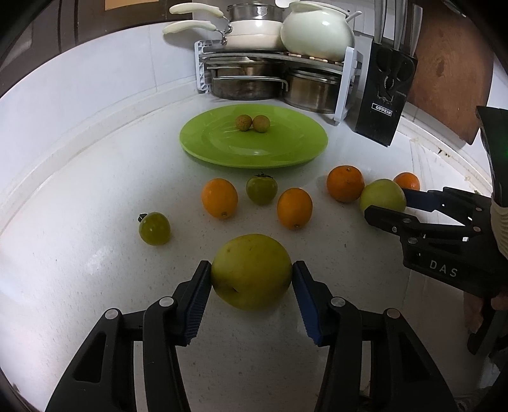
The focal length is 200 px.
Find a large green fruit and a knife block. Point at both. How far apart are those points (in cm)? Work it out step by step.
Large green fruit: at (251, 269), depth ≈ 9.8 cm
Knife block: at (378, 98), depth ≈ 25.6 cm
Offset across the image ≈ 33.9 cm
Depth offset = 25.6 - 9.8 = 15.8 cm
Distance = sqrt(offset across the image^2 + depth offset^2) = sqrt(33.9^2 + 15.8^2) = 37.4 cm
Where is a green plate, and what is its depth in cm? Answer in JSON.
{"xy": [293, 139], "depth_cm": 27.0}
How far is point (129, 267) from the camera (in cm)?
14.1
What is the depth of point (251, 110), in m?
0.332
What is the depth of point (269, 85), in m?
0.396
